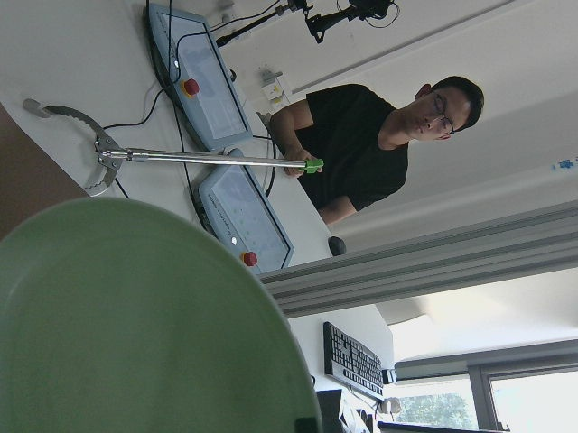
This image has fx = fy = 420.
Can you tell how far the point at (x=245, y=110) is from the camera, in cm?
106 centimeters

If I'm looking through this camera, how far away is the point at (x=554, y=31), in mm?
1887 millimeters

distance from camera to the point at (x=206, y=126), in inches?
32 inches

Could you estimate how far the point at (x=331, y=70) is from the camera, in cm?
222 centimeters

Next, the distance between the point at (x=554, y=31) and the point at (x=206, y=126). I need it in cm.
186 centimeters

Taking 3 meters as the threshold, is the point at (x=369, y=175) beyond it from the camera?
no

